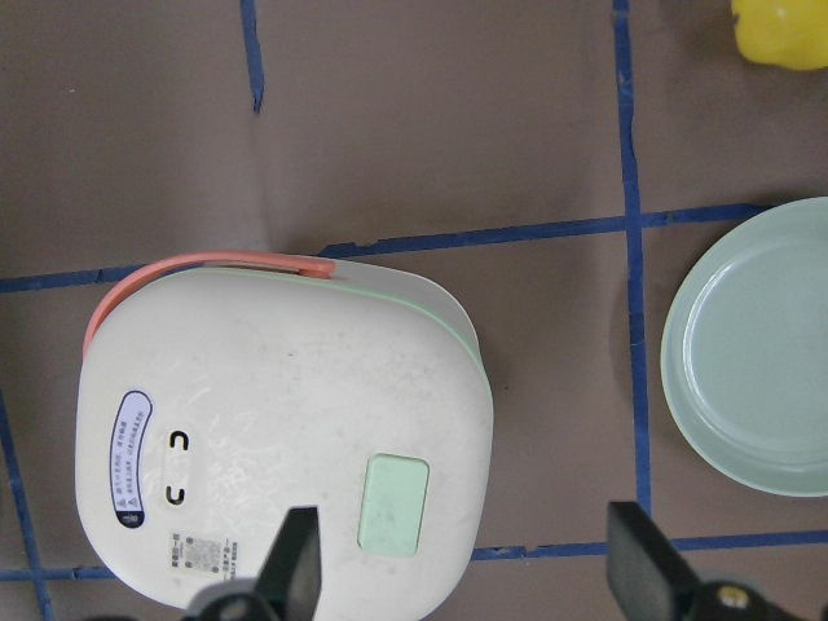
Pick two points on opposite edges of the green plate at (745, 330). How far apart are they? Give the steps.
Real span ≈ 17.4 cm
Edges: (744, 224), (744, 483)
Span in pixels = 483 − 224 = 259 px
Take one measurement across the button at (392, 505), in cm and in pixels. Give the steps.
Real span ≈ 2.5 cm
Edges: (362, 501), (422, 510)
Span in pixels = √((422 − 362)² + (510 − 501)²) = 61 px
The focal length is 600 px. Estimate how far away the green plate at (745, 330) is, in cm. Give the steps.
Depth = focal length × real span ÷ span in pixels = 600 × 17.4 ÷ 259 = 40.3 cm
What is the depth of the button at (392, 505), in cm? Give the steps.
Depth = focal length × real span ÷ span in pixels = 600 × 2.5 ÷ 61 = 24.6 cm
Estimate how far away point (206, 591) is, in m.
0.26
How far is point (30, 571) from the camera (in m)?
0.48
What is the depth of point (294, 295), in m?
0.25
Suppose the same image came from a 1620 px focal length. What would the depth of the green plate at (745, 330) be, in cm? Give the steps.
Depth = focal length × real span ÷ span in pixels = 1620 × 17.4 ÷ 259 = 108.8 cm
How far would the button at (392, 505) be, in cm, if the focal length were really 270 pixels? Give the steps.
Depth = focal length × real span ÷ span in pixels = 270 × 2.5 ÷ 61 = 11.1 cm
